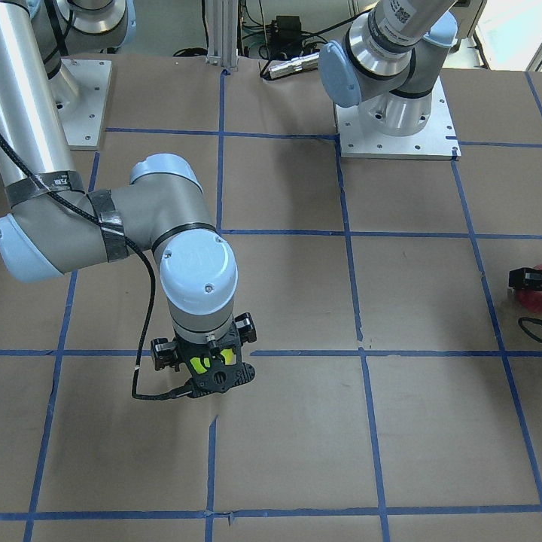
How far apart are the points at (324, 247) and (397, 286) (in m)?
0.149
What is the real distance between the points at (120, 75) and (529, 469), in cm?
108.5
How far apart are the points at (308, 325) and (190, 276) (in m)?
0.416
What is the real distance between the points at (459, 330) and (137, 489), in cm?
57.8
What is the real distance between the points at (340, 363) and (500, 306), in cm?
31.0
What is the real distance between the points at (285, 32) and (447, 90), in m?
1.272
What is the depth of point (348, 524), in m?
0.737
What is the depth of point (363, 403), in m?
0.825
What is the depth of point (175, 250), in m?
0.518
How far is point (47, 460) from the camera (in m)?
0.759
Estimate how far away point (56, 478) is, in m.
0.746
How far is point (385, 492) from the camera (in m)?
0.759
